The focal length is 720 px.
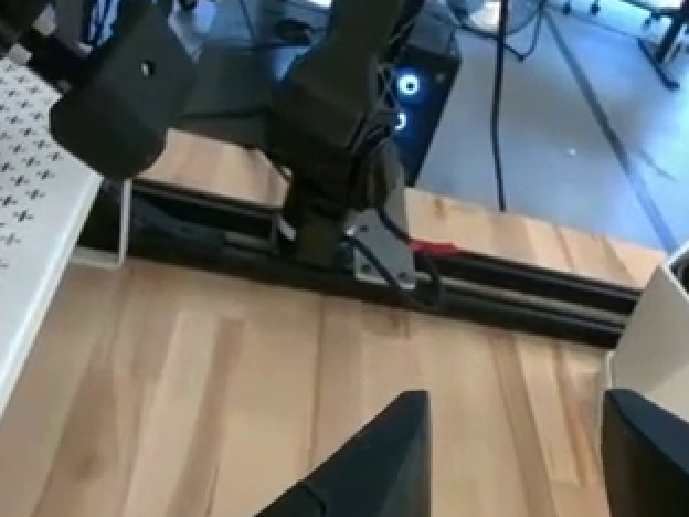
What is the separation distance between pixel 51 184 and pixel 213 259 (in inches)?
8.46

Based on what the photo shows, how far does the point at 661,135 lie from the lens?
347.3 cm

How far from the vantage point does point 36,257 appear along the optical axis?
30.6 cm

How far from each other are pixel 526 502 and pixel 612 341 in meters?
0.206

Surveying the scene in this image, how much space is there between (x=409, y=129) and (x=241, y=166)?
61.60 inches

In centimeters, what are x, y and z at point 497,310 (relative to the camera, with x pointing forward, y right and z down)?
(58.6, 12.9, 4.3)

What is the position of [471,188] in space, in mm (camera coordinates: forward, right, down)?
(2518, 453, -244)

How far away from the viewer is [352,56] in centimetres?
47.7

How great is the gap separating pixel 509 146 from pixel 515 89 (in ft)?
2.072

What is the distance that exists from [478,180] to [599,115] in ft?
4.042

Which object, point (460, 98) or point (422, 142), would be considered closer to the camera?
point (422, 142)

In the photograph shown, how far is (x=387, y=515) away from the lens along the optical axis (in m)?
0.068

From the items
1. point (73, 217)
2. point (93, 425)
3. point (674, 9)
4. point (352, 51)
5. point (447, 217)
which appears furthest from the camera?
point (674, 9)

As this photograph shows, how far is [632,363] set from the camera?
500 mm

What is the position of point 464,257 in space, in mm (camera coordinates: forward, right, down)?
(622, 106, -1)

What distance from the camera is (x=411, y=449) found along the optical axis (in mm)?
83

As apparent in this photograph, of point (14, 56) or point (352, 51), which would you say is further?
point (352, 51)

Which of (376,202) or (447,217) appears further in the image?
(447,217)

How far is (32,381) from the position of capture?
446 mm

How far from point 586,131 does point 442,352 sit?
9.741 feet

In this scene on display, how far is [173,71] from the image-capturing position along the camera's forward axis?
306 millimetres

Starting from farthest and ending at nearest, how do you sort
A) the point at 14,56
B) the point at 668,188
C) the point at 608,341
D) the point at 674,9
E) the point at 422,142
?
the point at 674,9
the point at 668,188
the point at 422,142
the point at 608,341
the point at 14,56

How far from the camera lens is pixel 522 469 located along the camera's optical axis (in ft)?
1.562
